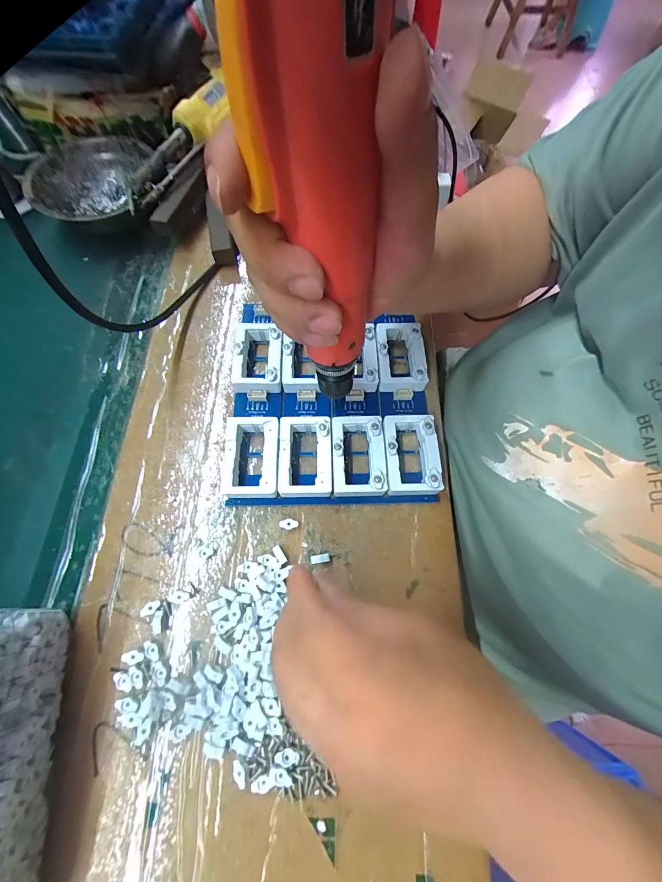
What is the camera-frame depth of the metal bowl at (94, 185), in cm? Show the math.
Opposite edges: (25, 171), (138, 170)
Physical size across the view: about 11.9 cm
Size in pixels = sqrt((138 - 25)^2 + (171 - 170)^2) = 113 px
Focal length: about 330 px
Distance = focal length * physical size / size in pixels = 330 * 11.9 / 113 = 34.8 cm
